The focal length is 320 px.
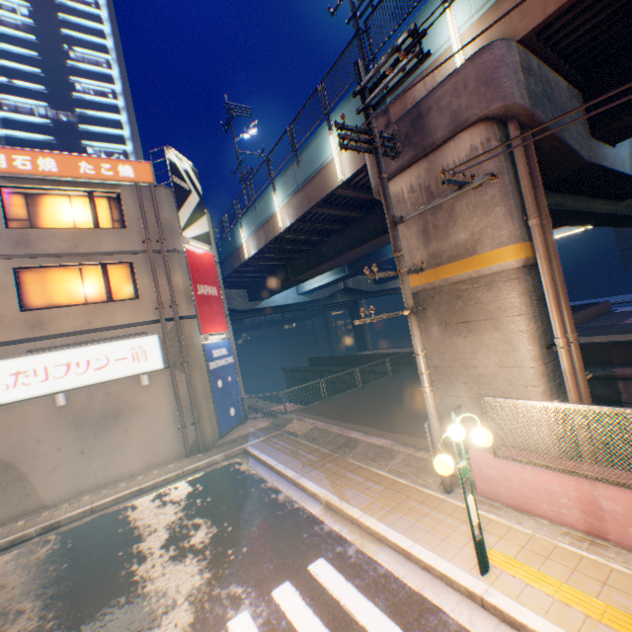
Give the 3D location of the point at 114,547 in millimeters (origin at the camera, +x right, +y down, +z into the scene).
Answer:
(-5068, 5811, 7930)

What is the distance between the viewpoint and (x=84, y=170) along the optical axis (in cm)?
1252

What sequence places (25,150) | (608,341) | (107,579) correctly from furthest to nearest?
(608,341)
(25,150)
(107,579)

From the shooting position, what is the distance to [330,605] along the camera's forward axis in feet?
16.6

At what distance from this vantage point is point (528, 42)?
6859 mm

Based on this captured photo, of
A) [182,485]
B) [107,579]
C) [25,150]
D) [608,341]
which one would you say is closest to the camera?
[107,579]

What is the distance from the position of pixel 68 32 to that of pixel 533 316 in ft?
187

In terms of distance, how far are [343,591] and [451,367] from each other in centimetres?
552

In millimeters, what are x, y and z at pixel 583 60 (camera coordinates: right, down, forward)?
(6696, -6399, 7922)

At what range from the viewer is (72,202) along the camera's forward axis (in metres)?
12.8

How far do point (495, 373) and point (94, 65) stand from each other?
54.6 m

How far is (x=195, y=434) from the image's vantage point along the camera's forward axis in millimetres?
13500

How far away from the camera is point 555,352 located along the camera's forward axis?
719cm

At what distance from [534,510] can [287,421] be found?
10.3 metres

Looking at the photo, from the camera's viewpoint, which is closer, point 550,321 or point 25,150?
point 550,321

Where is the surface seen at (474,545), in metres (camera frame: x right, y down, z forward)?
(2.43, 3.52, 4.84)

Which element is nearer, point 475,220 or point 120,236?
point 475,220

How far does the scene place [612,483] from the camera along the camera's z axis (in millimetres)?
4617

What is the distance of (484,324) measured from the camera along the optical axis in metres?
7.55

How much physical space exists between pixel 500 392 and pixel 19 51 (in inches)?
2185

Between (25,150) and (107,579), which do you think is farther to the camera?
(25,150)

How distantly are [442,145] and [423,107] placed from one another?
1153mm

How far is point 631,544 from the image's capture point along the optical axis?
185 inches
